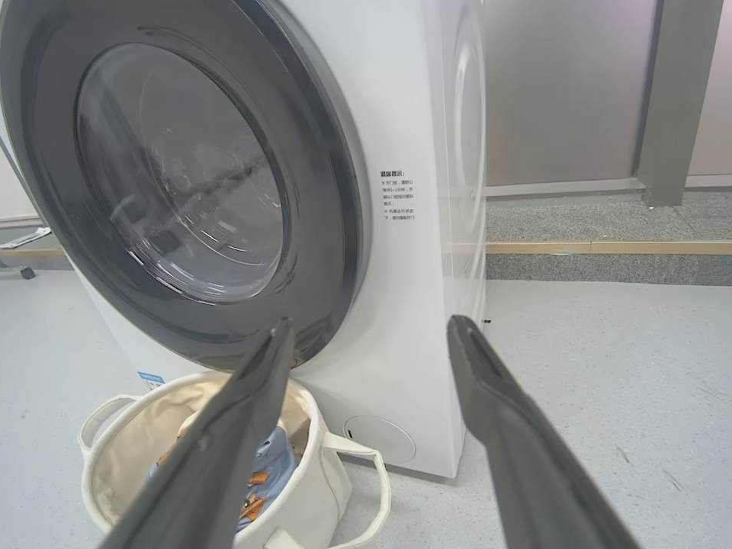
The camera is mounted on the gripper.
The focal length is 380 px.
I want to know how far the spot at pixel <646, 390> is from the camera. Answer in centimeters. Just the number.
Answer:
66.5
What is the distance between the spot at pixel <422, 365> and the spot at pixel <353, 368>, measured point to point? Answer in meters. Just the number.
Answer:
0.096
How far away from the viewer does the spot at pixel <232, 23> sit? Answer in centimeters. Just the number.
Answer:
29.2
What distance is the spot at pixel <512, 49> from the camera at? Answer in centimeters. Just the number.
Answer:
102.3
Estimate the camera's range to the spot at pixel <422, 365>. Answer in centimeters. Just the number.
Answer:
45.1
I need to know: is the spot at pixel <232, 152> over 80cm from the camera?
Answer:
No
